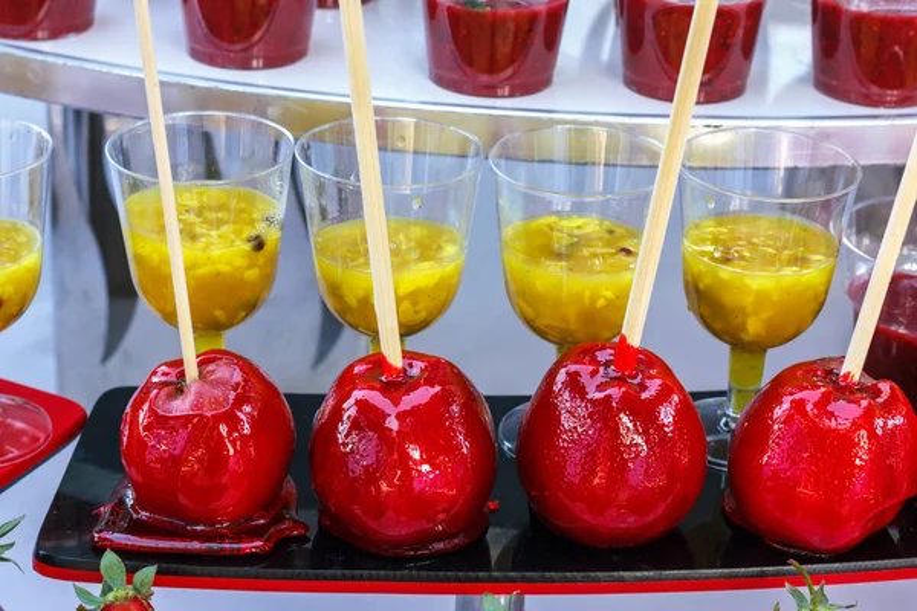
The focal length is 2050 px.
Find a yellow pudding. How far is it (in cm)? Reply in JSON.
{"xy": [207, 252], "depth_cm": 80.0}
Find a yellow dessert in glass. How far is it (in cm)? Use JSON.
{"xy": [755, 284], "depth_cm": 79.7}
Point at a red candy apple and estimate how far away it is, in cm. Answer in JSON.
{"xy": [612, 449], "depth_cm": 71.3}
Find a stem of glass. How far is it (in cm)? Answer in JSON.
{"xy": [743, 378], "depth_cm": 83.4}
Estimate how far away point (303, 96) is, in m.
0.996
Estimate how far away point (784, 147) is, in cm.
82.9
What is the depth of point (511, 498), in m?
0.765
